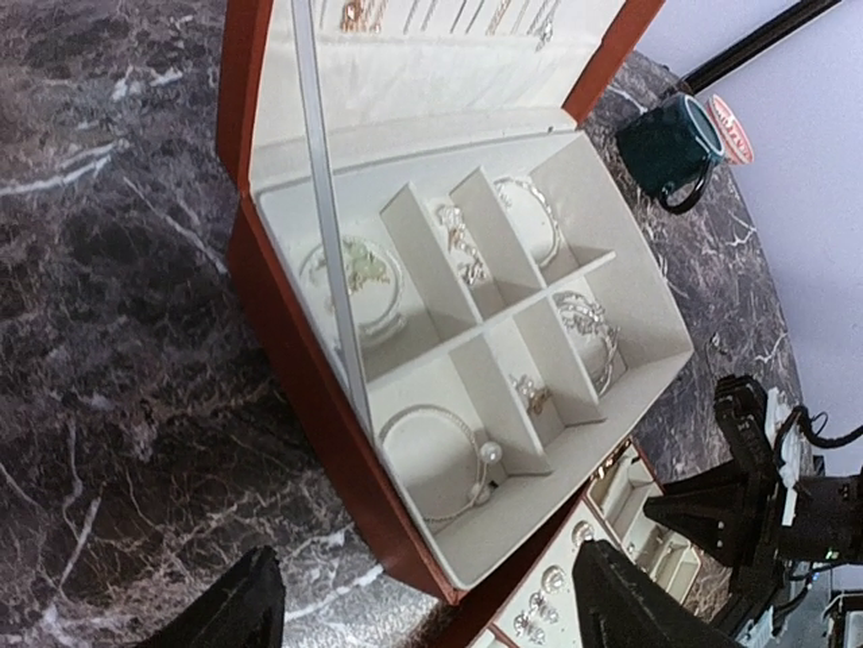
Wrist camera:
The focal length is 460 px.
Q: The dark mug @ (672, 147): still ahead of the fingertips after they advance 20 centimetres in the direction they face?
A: Yep.
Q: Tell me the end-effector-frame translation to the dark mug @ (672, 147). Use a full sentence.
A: Go 23.4 centimetres to the right, 9.0 centimetres up and 34.7 centimetres forward.
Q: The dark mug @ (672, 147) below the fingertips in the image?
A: Nope.
